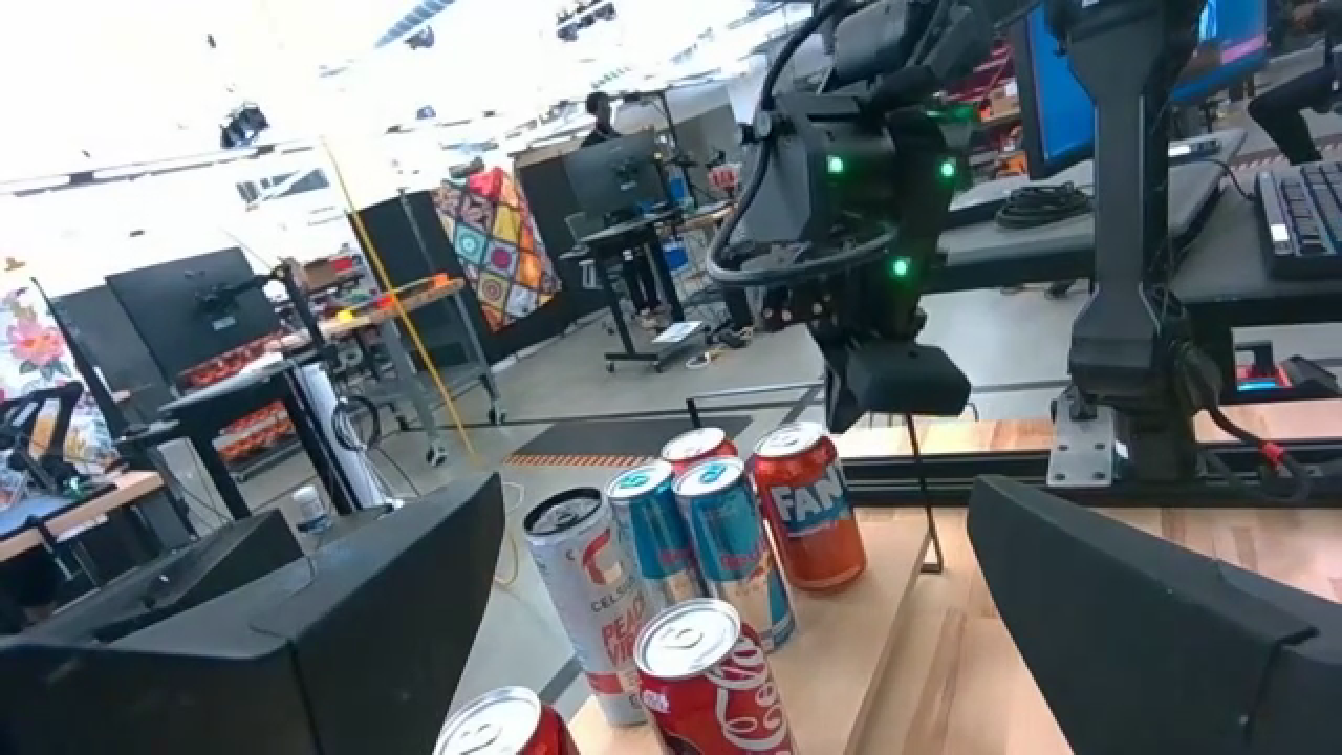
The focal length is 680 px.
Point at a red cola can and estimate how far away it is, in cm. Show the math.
Position in the image: (709, 691)
Edges: (646, 707), (768, 667)
Size in pixels = sqrt((768 - 646)^2 + (707 - 667)^2) = 128 px
True size ≈ 6.0 cm
Depth = focal length * true size / size in pixels = 680 * 6.0 / 128 = 31.9 cm
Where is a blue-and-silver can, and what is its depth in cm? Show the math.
Position in the image: (739, 565)
Edges: (703, 462), (766, 649)
Size in pixels = sqrt((766 - 703)^2 + (649 - 462)^2) = 197 px
True size ≈ 13.9 cm
Depth = focal length * true size / size in pixels = 680 * 13.9 / 197 = 48.0 cm
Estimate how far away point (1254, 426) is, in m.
0.613
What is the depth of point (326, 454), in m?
3.247
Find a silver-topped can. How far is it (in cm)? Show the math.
Position in the image: (575, 537)
Edges: (564, 623), (642, 589)
Size in pixels = sqrt((642 - 564)^2 + (623 - 589)^2) = 85 px
True size ≈ 5.4 cm
Depth = focal length * true size / size in pixels = 680 * 5.4 / 85 = 43.2 cm
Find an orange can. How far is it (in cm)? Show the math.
Position in the image: (799, 475)
Edges: (782, 426), (832, 588)
Size in pixels = sqrt((832 - 782)^2 + (588 - 426)^2) = 170 px
True size ≈ 13.0 cm
Depth = focal length * true size / size in pixels = 680 * 13.0 / 170 = 52.0 cm
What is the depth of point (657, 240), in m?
4.578
